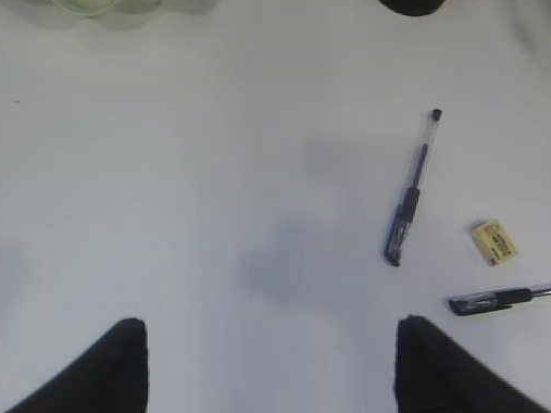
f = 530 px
What is the projected distance from the fingertips to the eraser along the approach direction?
A: 0.145 m
B: 0.558 m
C: 0.074 m
D: 0.284 m
-> D: 0.284 m
Does the pen at (404, 216) appear on the right-hand side relative to the gripper?
A: Yes
B: No
-> A: Yes
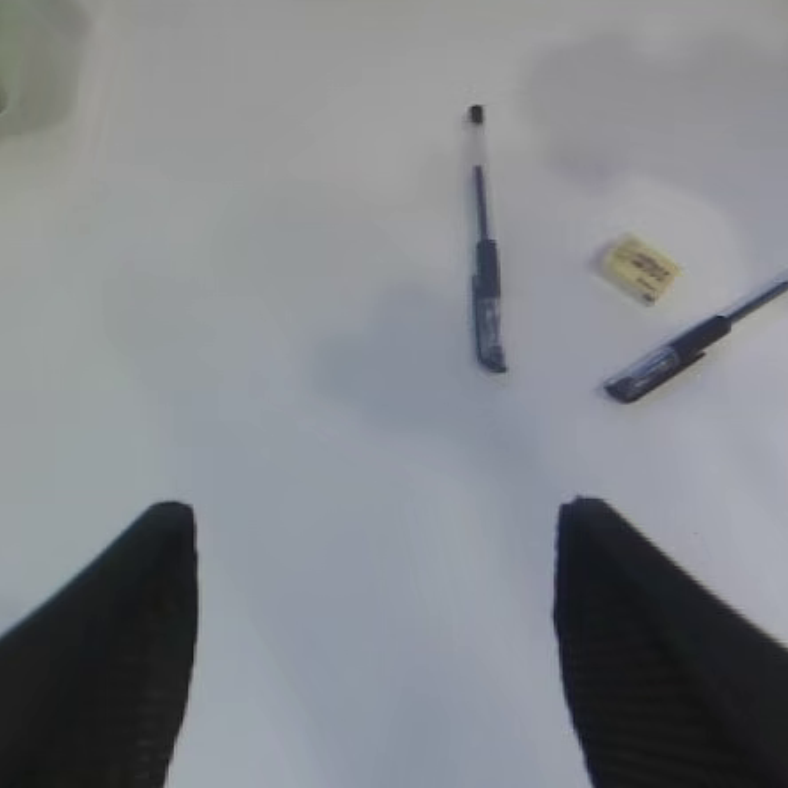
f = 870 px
What is the projected distance from the fingertips to the eraser at (643, 272) along the approach direction?
A: 0.629 m
B: 0.300 m
-> B: 0.300 m
Does the pen at (664, 362) appear on the right-hand side relative to the gripper?
A: No
B: Yes
-> B: Yes
